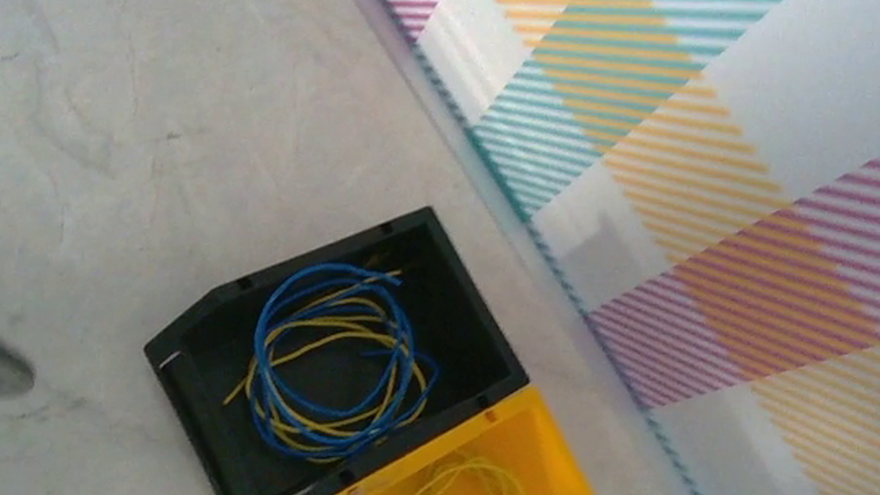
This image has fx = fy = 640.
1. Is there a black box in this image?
Yes.
